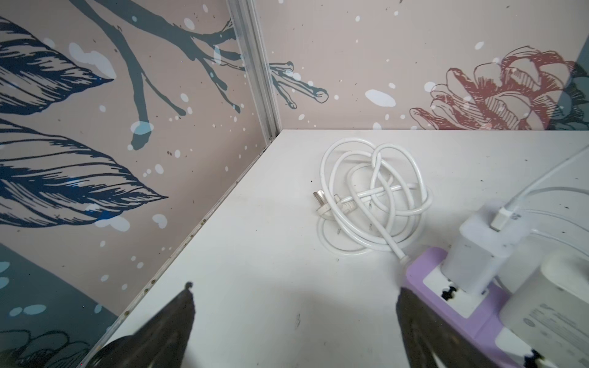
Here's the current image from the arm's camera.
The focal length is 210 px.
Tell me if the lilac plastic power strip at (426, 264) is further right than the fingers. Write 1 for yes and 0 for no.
1

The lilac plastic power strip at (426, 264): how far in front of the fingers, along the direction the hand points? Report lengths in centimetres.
6.9 centimetres

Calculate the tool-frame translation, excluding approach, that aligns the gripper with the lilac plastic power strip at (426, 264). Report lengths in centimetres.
right by 11.8 centimetres, down by 5.6 centimetres

